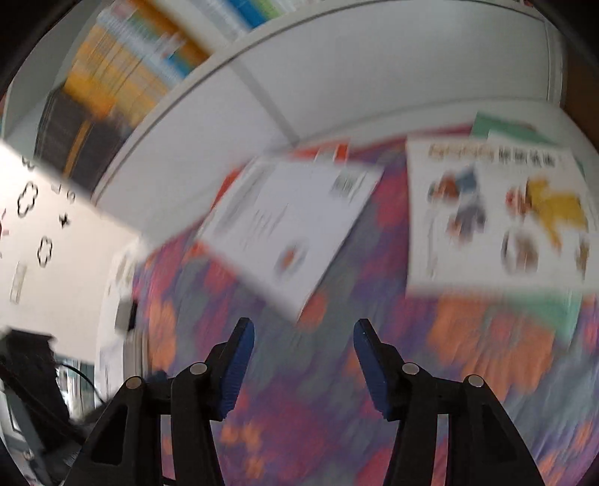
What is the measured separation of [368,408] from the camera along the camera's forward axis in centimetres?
14.7

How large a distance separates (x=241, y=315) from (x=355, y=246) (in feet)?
0.448

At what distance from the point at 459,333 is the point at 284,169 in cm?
27.3

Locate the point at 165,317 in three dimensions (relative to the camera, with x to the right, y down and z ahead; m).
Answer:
(-0.207, 0.082, 0.303)

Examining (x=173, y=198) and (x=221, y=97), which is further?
(x=173, y=198)

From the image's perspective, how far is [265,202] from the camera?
277 mm

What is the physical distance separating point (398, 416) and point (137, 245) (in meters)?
0.661

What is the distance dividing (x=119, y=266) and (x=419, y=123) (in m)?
0.808

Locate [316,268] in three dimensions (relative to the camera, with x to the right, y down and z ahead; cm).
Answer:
(1.3, 0.5, 21.1)

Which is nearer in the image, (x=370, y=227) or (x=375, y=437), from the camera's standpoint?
(x=375, y=437)

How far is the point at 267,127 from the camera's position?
0.294 meters

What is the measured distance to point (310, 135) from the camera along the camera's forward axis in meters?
0.310

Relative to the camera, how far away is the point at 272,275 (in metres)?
0.231

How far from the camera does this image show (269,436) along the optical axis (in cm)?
17.1

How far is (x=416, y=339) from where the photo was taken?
152 millimetres

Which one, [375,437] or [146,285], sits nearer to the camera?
[375,437]

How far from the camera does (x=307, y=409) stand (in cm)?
16.8
